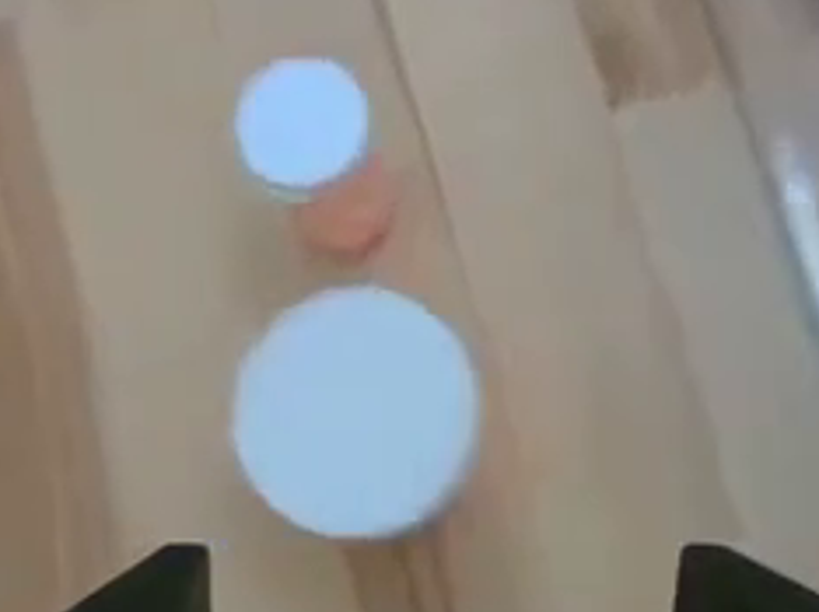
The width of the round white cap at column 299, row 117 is 2.6 cm.
